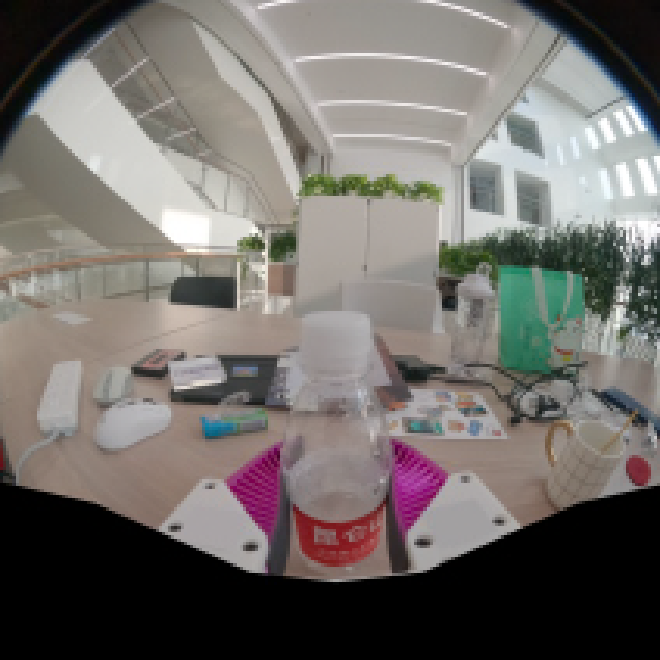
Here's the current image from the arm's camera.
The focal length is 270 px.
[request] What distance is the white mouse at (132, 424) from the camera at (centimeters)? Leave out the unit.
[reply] 23.9
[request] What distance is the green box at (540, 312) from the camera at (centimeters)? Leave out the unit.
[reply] 47.6
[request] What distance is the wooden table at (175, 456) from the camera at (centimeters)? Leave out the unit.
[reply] 23.7
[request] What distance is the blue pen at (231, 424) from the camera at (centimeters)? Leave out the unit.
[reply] 29.5
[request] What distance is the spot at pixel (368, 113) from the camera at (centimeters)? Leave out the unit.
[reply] 510.0
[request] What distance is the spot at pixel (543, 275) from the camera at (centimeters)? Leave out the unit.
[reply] 46.0
